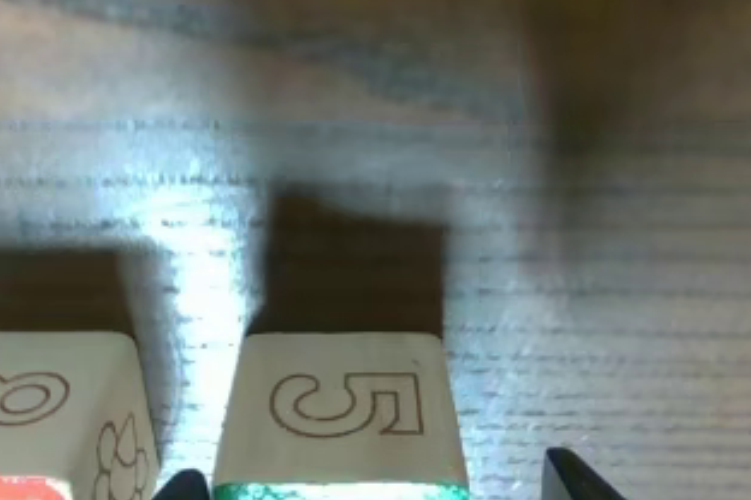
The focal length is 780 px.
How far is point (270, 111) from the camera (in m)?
0.100
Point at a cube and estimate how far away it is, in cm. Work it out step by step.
Position in the image: (340, 472)
Opposite edges: (215, 491), (468, 491)
Apparent size = 468 - 215 = 253 px
Actual size ~ 2.9 cm
Depth = focal length * actual size / apparent size = 780 * 2.9 / 253 = 8.9 cm
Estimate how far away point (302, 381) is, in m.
0.105
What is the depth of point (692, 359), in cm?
11.7
